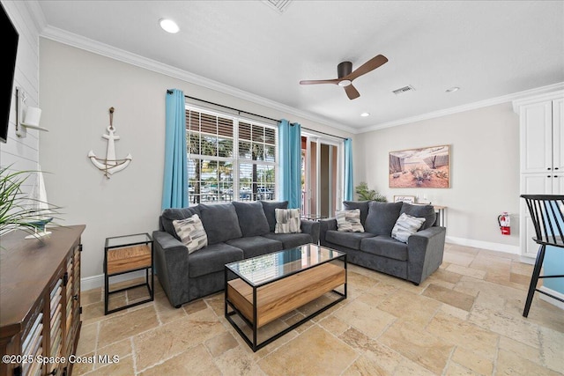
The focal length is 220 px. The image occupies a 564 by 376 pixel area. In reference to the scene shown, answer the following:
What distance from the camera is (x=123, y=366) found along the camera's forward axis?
4.74ft

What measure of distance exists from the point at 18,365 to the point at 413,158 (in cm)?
588

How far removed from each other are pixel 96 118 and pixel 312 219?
327cm

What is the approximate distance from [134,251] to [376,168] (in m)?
5.38

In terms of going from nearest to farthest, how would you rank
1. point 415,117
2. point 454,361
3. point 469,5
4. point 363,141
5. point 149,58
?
point 454,361 → point 469,5 → point 149,58 → point 415,117 → point 363,141

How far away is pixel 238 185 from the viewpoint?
12.4ft

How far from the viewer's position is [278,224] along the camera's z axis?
340cm

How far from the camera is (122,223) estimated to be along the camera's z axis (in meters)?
2.66

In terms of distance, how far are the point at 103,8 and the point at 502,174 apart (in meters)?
6.04

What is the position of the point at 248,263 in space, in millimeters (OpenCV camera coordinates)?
(-324, 723, 2107)

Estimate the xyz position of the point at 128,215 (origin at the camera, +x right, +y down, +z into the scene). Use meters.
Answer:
(-1.87, 0.33, 2.69)

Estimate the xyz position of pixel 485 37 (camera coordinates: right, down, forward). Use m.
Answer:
(2.14, -1.59, 2.33)

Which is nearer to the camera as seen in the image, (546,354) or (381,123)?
(546,354)

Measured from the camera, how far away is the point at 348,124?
18.5 feet

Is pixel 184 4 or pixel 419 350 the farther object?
pixel 184 4

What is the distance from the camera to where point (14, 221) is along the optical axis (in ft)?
3.02

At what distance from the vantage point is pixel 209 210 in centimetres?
296

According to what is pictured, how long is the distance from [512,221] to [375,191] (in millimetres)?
2492

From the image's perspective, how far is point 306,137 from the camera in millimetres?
5184

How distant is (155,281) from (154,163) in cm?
148

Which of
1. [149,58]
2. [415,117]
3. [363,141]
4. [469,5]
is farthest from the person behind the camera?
[363,141]

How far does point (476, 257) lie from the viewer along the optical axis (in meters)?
3.61

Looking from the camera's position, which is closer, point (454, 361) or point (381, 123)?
point (454, 361)
